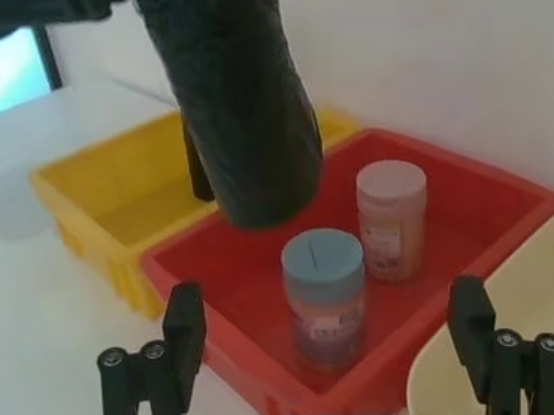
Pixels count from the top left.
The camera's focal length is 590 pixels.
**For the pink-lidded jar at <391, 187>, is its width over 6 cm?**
No.

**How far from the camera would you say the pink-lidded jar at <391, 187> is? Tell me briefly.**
Depth: 41.2 cm.

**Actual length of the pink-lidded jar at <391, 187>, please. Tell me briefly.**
Maybe 9.0 cm.

